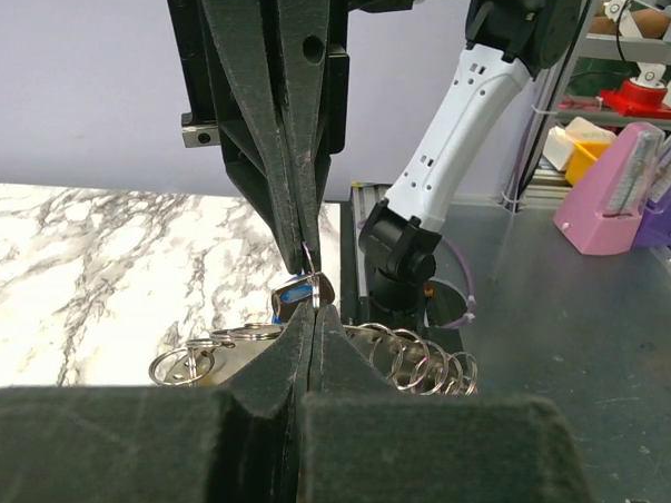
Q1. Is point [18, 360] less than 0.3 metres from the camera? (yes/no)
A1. No

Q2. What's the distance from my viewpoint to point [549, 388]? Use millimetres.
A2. Estimated at 505 millimetres.

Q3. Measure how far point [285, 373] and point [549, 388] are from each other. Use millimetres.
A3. Estimated: 512 millimetres.

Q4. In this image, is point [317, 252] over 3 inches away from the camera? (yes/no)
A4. Yes

